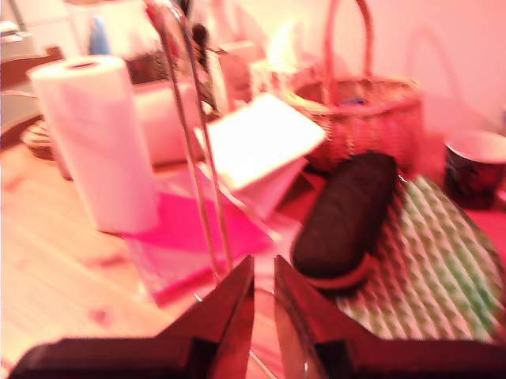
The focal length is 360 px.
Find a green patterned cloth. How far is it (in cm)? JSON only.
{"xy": [435, 286], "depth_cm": 34.2}
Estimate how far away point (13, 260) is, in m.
0.47
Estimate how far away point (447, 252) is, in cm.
36.3
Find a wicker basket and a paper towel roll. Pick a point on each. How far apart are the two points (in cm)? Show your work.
Wicker basket: at (385, 124), depth ~ 49.7 cm
Paper towel roll: at (84, 92), depth ~ 40.0 cm
Difference in the image plane ~ 36.9 cm
Depth difference = 49.7 - 40.0 = 9.7 cm
Total distance = sqrt(difference in the image plane**2 + depth difference**2) = sqrt(36.9**2 + 9.7**2) = 38.2 cm
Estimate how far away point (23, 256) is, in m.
0.47
